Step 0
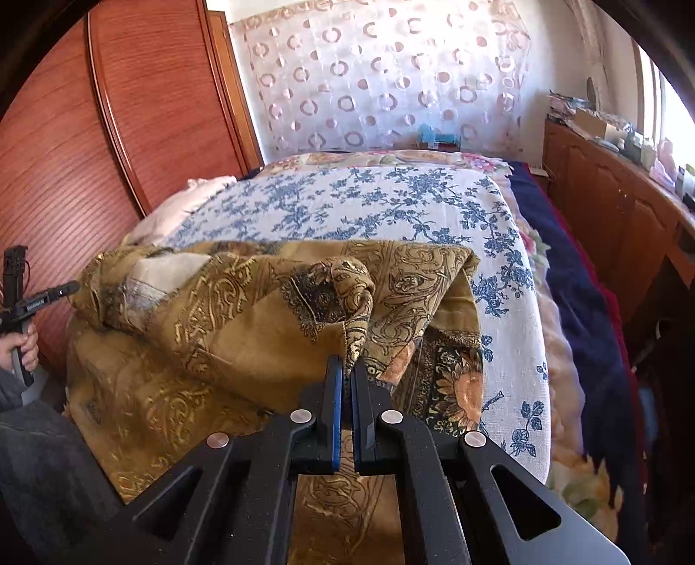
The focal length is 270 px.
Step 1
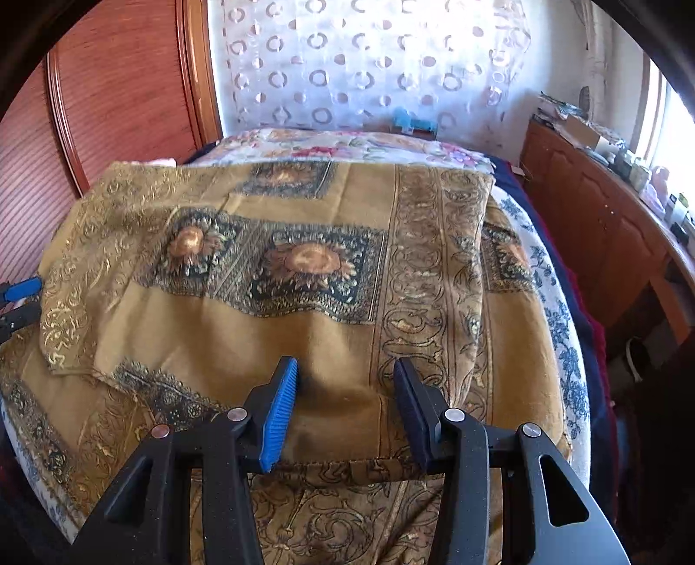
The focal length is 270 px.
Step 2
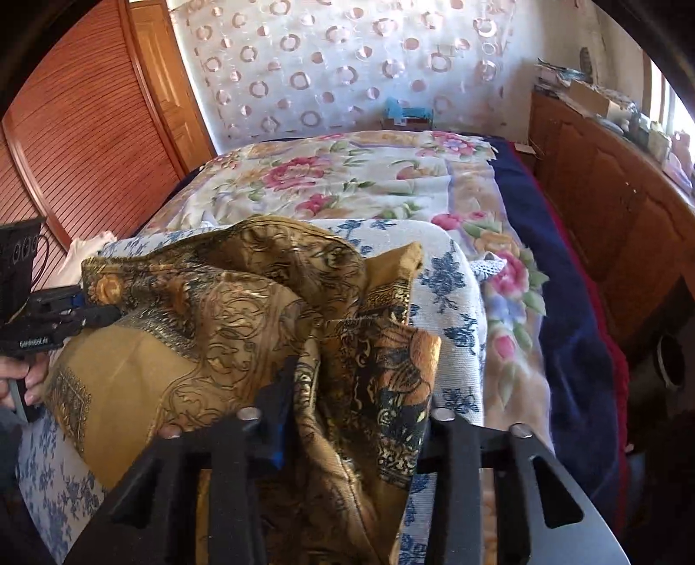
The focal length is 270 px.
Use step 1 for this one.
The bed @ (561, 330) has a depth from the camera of 0.15 m.
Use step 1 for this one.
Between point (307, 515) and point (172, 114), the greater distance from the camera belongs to point (172, 114).
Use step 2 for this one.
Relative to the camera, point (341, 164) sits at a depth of 0.93 m.
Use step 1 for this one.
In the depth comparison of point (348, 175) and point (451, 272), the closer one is point (451, 272).
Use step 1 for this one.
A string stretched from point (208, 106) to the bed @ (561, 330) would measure 2.28 m.
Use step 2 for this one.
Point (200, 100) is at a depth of 1.50 m.
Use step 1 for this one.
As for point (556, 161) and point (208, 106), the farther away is point (208, 106).
